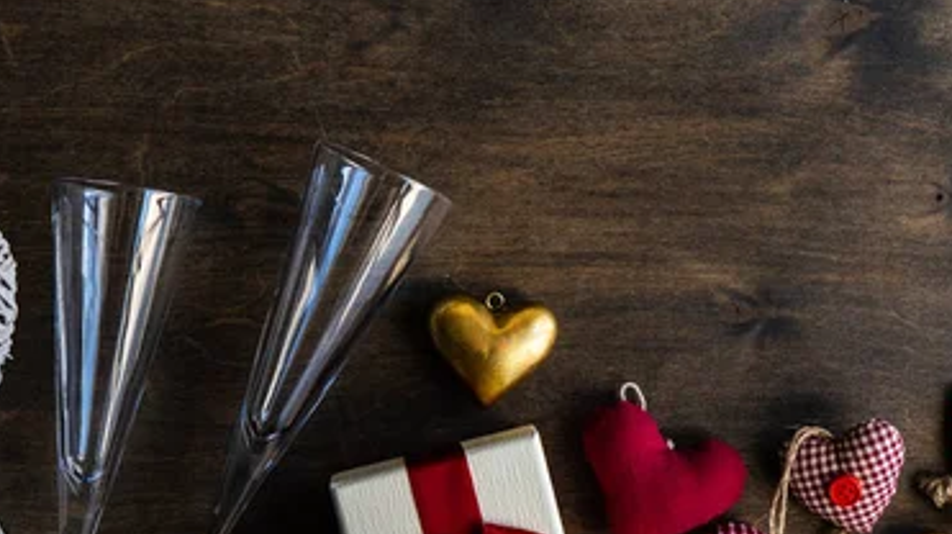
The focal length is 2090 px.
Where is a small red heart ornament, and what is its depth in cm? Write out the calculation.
Position in the image: (658, 478)
Opposite edges: (583, 442), (730, 507)
Size in the image = sqrt((730 - 583)^2 + (507 - 442)^2) = 161 px
True size: about 6.6 cm
Depth = focal length * true size / size in the image = 2090 * 6.6 / 161 = 85.7 cm
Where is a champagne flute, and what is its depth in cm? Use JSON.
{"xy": [93, 422], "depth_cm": 82.3}
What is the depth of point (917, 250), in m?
0.889
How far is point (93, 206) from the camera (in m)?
0.797
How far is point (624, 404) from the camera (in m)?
0.869
